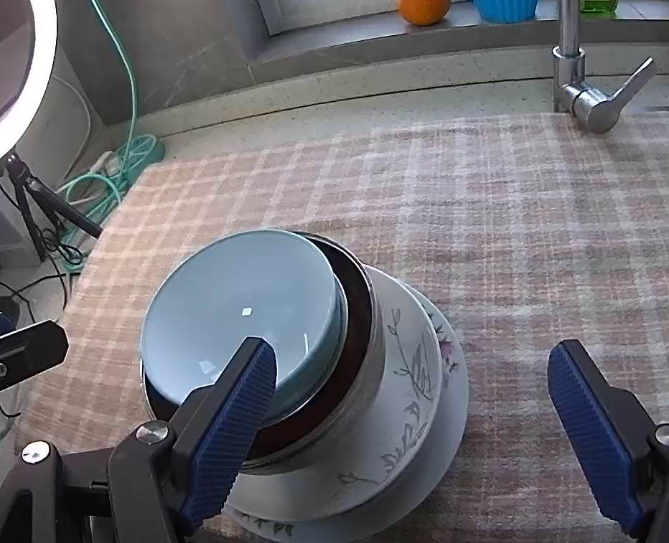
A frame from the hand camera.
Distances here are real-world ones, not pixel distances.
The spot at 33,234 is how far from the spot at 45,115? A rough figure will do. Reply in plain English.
The spot at 33,234 lies at a distance from the spot at 45,115 of about 219mm.
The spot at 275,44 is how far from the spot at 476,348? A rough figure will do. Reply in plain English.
The spot at 275,44 lies at a distance from the spot at 476,348 of about 585mm.
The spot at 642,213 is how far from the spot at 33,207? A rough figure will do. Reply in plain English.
The spot at 642,213 lies at a distance from the spot at 33,207 of about 793mm.
